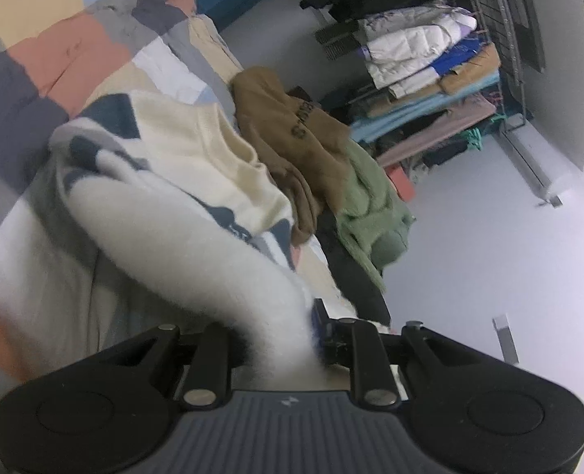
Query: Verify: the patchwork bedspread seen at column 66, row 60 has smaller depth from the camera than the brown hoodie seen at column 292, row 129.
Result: Yes
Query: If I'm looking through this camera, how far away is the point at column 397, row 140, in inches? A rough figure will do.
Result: Depth: 80 in.
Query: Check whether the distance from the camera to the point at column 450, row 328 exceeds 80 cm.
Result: Yes
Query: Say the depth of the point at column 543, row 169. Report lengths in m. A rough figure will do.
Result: Its depth is about 1.71 m.
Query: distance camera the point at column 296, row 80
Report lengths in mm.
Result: I'd estimate 2396 mm.
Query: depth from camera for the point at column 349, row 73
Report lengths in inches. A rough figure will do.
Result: 91 in or so.
